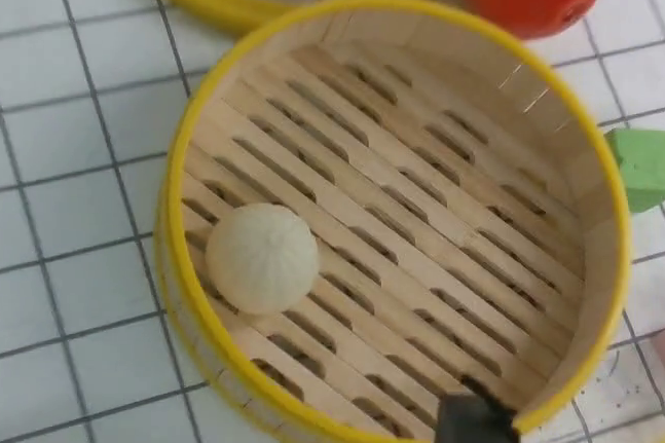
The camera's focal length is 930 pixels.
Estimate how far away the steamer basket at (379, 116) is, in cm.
42.1
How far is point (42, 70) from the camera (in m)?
0.46
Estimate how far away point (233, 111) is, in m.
0.43
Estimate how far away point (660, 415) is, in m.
0.47
